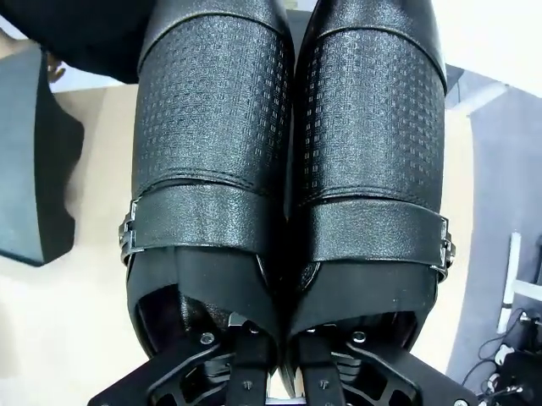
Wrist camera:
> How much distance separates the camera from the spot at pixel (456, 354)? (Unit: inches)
About 44.8 inches
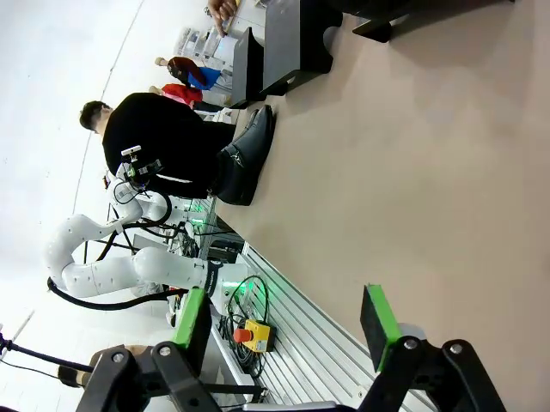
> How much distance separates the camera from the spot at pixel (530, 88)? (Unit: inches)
About 7.3 inches
